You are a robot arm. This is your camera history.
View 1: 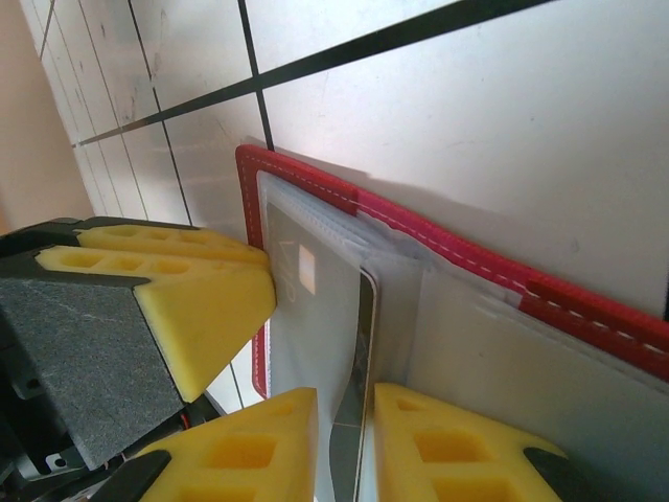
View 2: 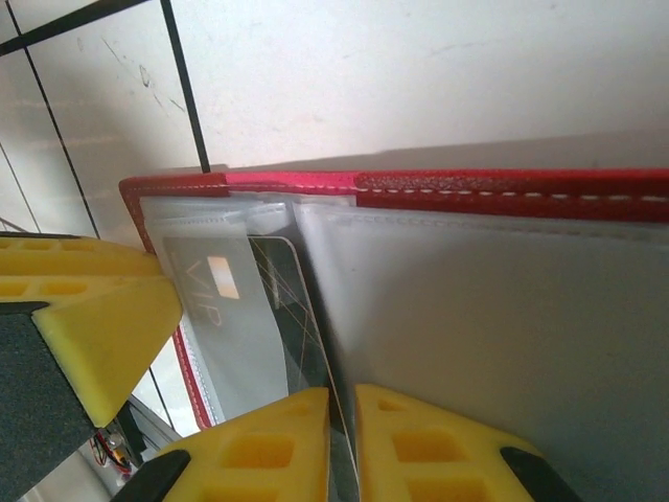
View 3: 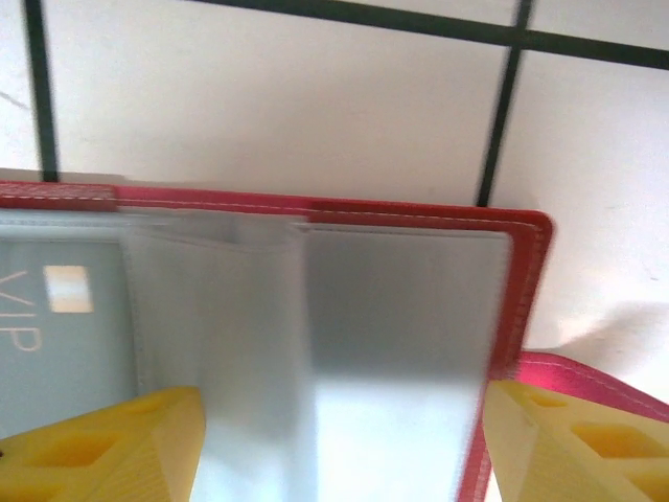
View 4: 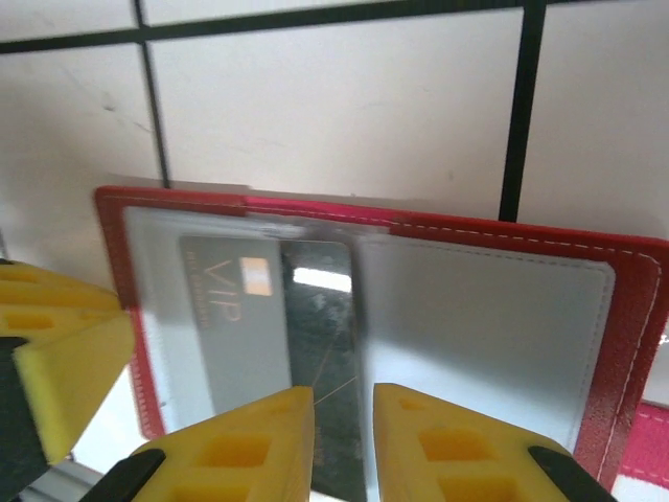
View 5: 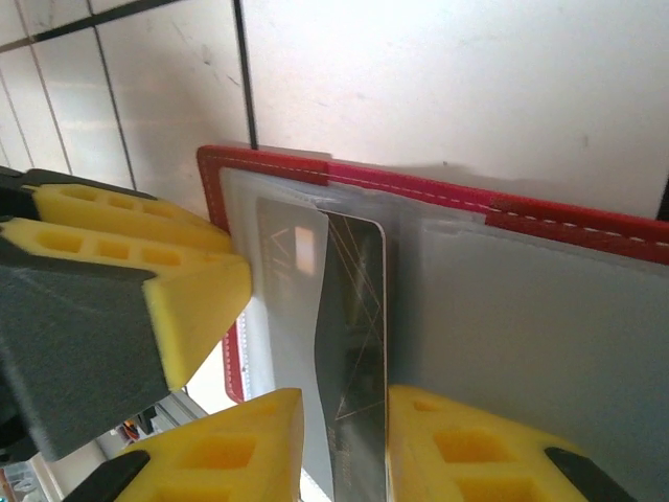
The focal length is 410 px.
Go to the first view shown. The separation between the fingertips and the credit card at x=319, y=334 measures 0.8 inches.
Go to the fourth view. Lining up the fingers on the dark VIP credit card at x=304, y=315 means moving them 0.4 inches to the left and 0.2 inches up.
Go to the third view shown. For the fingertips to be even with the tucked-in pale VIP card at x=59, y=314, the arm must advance 0.4 inches.
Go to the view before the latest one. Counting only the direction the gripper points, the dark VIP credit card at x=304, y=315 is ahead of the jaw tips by 1.1 inches.
